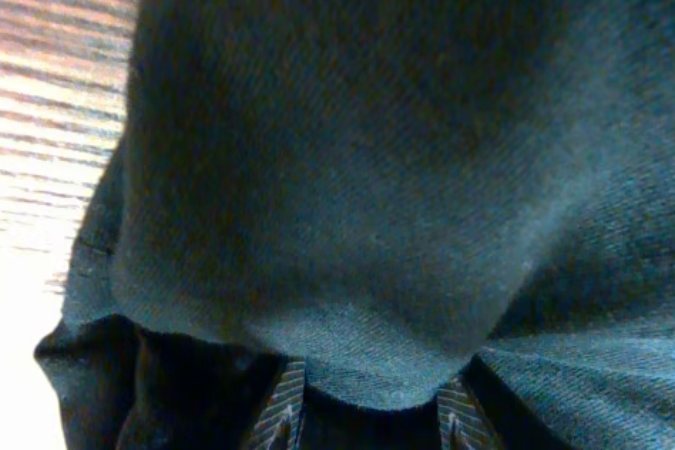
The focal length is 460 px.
The dark fabric @ 472,155 is located 5.2cm from the end effector's fingertips.
